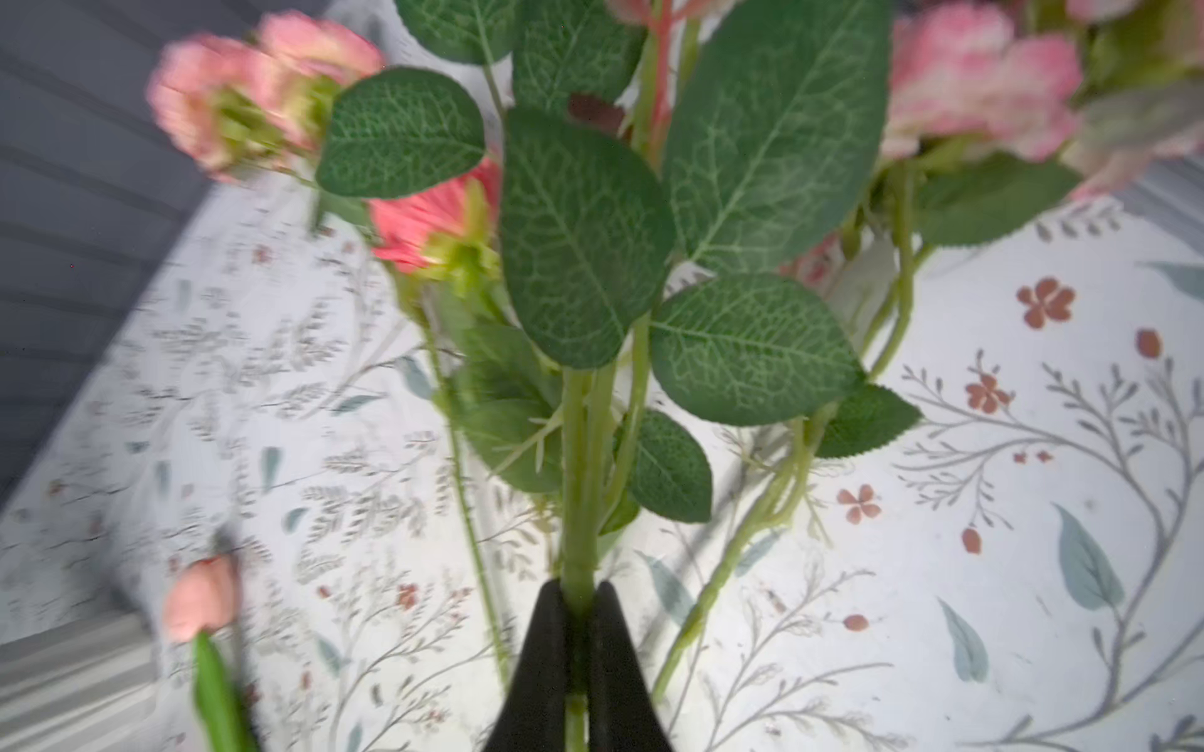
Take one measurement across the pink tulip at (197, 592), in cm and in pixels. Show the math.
Actual size ≈ 4.0 cm
Edges: (187, 568), (213, 631)
Size in pixels = √((213 - 187)² + (631 - 568)²) = 68 px
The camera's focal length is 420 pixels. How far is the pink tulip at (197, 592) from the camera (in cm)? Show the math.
Distance from the camera = focal length · actual size / size in pixels = 420 · 4.0 / 68 = 24.7 cm
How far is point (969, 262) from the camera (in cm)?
16.1
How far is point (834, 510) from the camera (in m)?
0.169
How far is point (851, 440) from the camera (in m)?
0.145
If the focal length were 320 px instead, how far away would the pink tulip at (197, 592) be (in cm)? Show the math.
Distance from the camera = focal length · actual size / size in pixels = 320 · 4.0 / 68 = 18.8 cm
